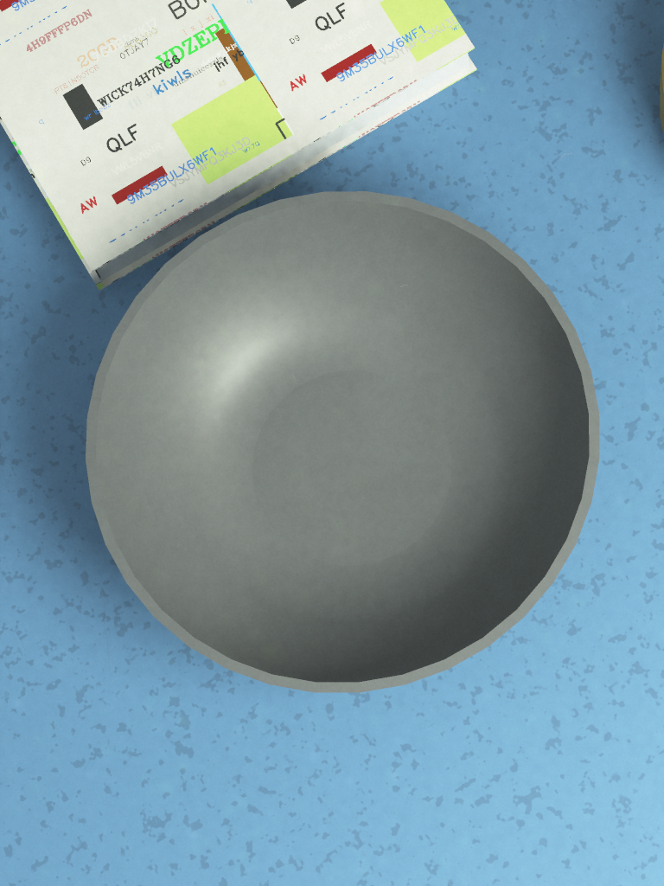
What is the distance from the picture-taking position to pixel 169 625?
0.794 metres

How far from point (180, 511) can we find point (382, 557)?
0.062 meters

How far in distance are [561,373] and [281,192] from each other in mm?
115

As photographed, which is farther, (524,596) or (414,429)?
(414,429)

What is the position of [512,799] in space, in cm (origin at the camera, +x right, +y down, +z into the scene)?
(5.3, 10.5, 81.7)

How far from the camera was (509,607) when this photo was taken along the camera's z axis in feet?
2.607

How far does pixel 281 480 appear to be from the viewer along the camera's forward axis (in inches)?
33.11

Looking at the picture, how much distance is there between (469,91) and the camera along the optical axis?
869 millimetres

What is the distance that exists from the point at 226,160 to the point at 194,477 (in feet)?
0.321

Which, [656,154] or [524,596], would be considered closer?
[524,596]

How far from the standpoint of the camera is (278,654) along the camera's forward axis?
80.6 cm

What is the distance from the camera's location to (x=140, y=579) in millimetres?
800

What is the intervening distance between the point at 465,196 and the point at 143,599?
0.548 feet

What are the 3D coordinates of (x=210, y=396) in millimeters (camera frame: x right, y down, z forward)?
(-37, -14, 843)

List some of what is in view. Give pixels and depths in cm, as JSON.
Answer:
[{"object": "bowl", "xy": [342, 441], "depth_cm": 84.2}]

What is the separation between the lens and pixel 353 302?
2.772 ft

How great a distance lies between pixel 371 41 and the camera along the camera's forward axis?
85.6 cm
